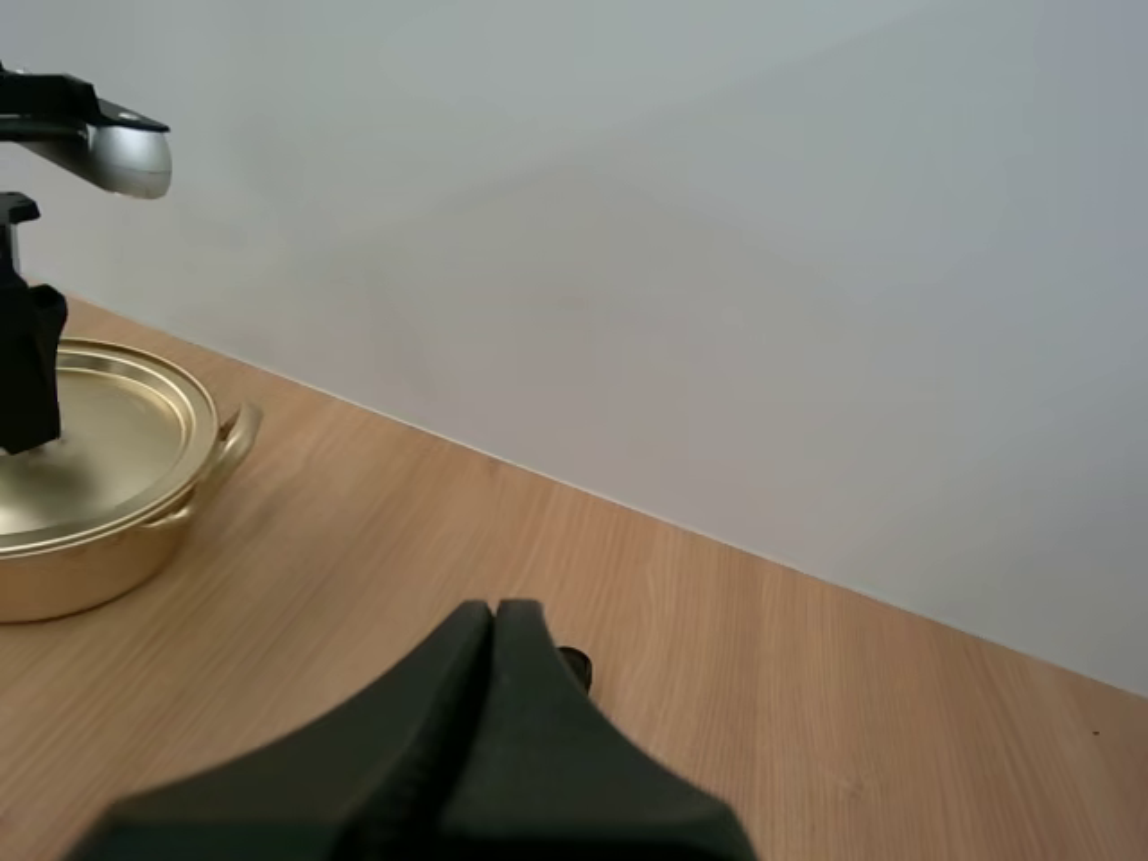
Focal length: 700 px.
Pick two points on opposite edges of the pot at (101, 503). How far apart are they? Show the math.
Actual size ≈ 15.1 cm
Edge pixels: (35, 619), (172, 365)
Apparent size = √((172 − 35)² + (619 − 365)²) = 289 px
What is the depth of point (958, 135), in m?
0.351
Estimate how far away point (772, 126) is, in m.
0.368
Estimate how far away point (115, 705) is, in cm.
31.8
